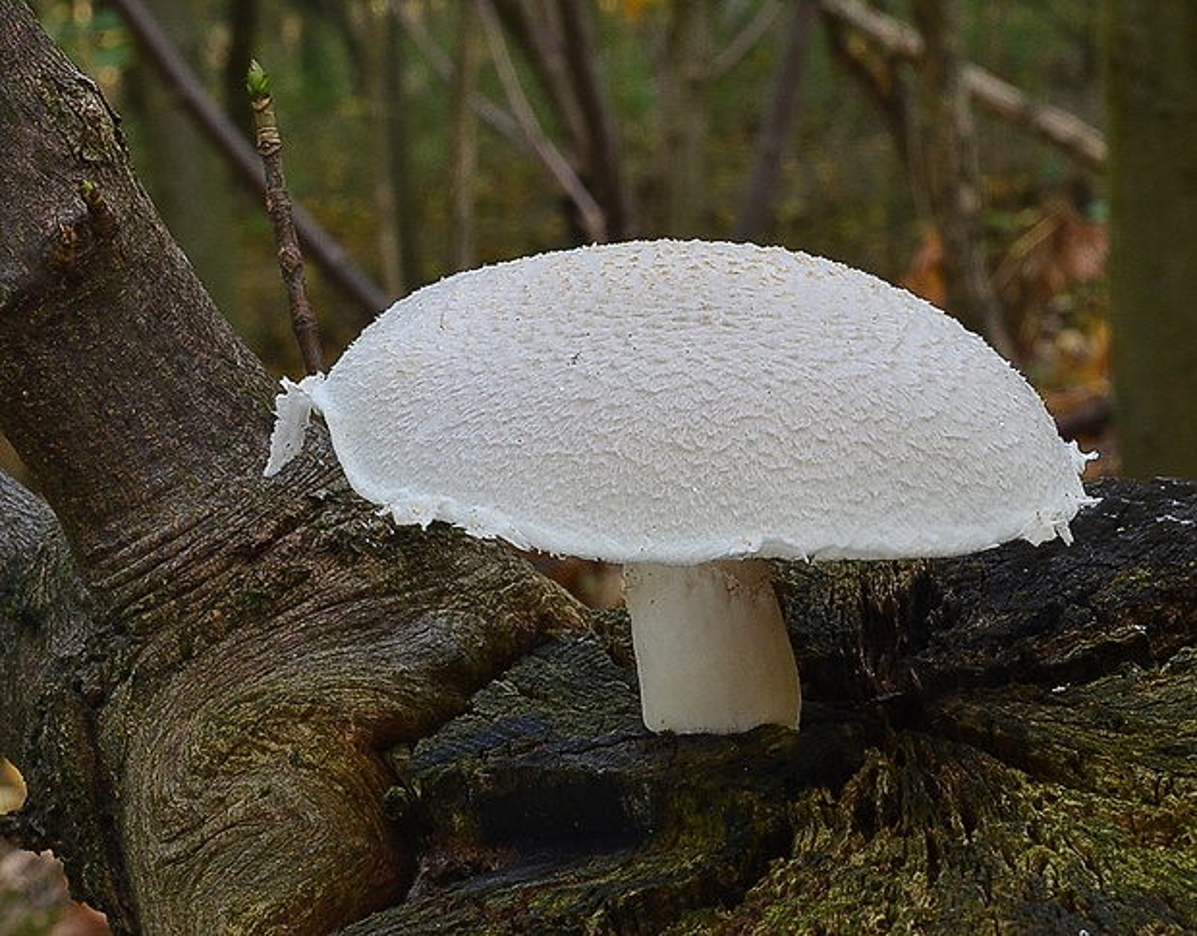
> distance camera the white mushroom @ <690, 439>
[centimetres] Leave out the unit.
25.9
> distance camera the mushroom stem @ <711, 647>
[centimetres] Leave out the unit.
30.1
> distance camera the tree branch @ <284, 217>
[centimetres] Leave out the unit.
34.3
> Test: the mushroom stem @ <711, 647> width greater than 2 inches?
No.
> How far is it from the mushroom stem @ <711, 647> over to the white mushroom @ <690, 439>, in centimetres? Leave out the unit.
5.2
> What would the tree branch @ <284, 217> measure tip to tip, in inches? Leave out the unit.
2.1
